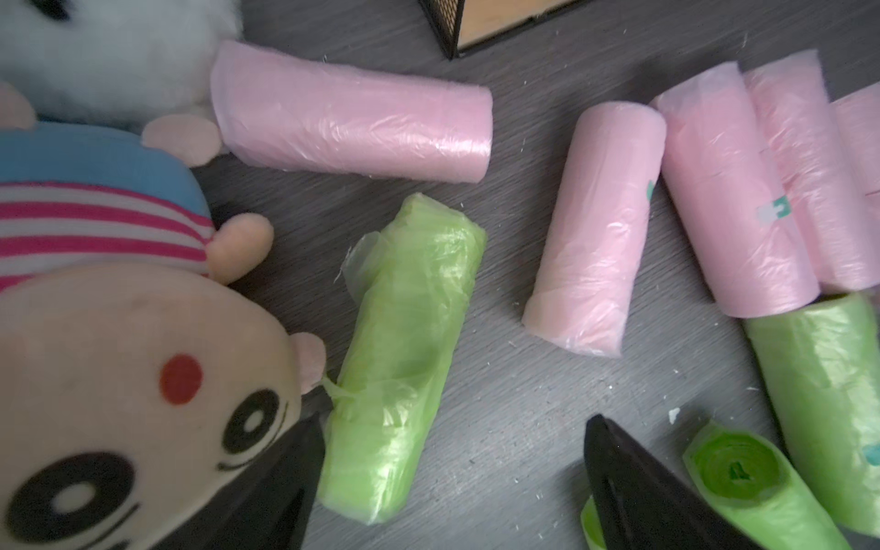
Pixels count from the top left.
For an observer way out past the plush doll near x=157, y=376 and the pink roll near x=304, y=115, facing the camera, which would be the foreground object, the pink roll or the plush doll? the pink roll
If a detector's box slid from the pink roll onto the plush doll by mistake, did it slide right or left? left
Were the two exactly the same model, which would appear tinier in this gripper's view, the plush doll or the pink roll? the pink roll
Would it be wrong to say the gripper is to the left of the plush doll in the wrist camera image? yes
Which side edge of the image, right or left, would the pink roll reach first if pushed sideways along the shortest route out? left
